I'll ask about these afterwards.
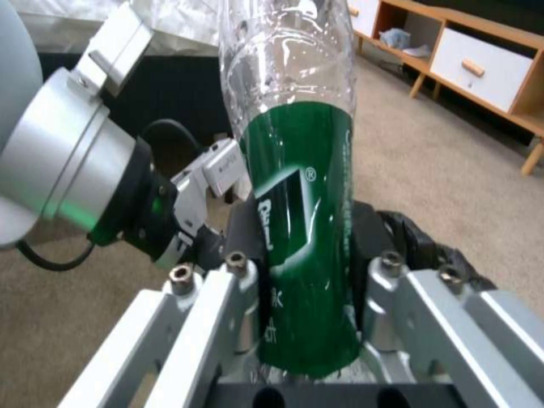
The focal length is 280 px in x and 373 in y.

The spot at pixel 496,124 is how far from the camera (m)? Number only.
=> 1.61
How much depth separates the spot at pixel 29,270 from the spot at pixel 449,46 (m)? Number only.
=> 0.89
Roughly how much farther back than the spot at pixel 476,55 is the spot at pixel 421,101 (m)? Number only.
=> 0.33
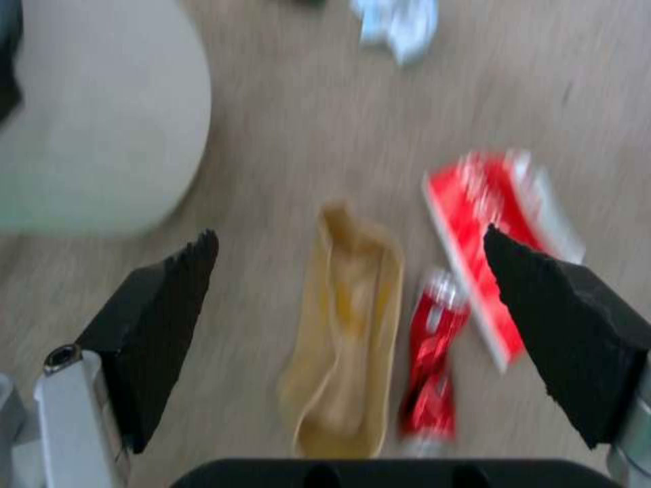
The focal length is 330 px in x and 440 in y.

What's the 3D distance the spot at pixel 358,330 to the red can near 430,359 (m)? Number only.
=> 0.08
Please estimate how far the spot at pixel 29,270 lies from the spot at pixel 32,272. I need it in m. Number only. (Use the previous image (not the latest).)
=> 0.01
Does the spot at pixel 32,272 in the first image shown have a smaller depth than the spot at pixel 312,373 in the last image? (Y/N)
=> N.
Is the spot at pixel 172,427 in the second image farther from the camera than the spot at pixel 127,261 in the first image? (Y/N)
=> N.
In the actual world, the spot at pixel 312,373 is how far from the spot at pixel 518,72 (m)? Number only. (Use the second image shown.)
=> 0.36
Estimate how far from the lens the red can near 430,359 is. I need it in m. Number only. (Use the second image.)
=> 0.31
